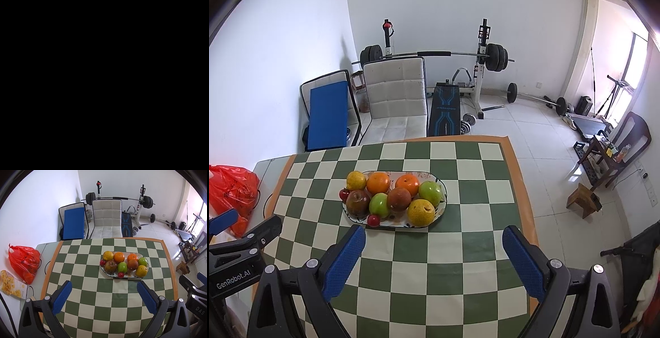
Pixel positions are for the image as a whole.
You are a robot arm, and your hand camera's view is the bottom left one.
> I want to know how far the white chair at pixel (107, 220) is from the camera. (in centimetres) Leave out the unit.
106.8
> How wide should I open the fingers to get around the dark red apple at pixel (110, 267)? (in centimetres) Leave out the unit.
6.2
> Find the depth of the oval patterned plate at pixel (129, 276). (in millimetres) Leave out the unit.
392
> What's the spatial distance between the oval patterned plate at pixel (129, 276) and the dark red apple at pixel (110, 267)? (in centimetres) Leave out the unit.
11.4
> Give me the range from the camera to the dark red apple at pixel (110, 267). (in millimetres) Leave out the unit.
379
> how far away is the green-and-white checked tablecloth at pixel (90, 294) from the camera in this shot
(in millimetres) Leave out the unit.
373
